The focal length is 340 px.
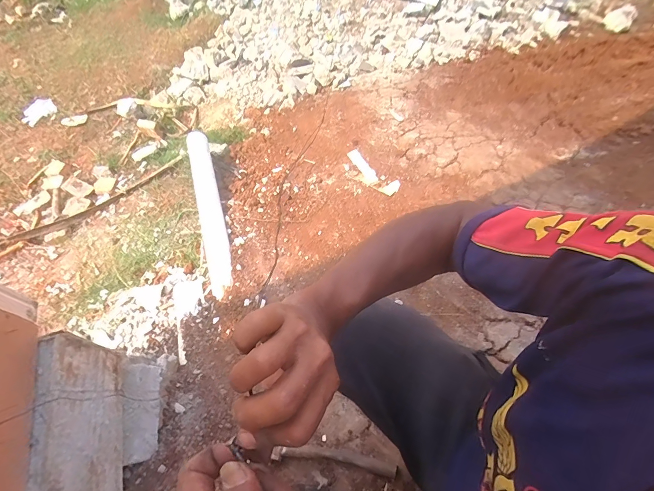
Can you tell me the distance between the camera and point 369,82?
6.105ft

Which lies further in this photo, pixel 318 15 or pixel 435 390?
pixel 318 15

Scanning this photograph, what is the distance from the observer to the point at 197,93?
2.011 m

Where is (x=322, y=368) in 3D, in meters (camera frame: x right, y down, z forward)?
(-0.003, 0.084, 0.238)

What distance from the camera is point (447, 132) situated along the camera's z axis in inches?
54.06

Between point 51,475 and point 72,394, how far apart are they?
12.2 cm

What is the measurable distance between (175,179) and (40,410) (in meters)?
1.277

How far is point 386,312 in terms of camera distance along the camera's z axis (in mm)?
478

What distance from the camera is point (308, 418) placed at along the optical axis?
0.224 metres

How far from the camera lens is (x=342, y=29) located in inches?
84.86

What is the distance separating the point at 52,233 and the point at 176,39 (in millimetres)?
1436

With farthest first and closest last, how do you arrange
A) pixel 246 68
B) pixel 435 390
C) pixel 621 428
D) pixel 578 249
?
pixel 246 68
pixel 435 390
pixel 578 249
pixel 621 428

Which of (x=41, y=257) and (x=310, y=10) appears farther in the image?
(x=310, y=10)

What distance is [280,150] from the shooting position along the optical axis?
1651 millimetres

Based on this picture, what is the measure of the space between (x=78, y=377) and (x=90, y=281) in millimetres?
940

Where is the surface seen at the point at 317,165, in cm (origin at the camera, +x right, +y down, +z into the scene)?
(-4.1, -35.1, 150.8)

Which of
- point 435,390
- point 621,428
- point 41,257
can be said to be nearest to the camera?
point 621,428

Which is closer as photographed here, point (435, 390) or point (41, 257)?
point (435, 390)

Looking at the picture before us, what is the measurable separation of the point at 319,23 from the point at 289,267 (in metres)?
1.783

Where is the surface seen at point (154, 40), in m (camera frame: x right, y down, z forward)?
(-1.100, -1.310, 2.202)

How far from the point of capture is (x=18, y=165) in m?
1.759

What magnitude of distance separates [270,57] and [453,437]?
2.186 metres

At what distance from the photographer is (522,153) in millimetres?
1156
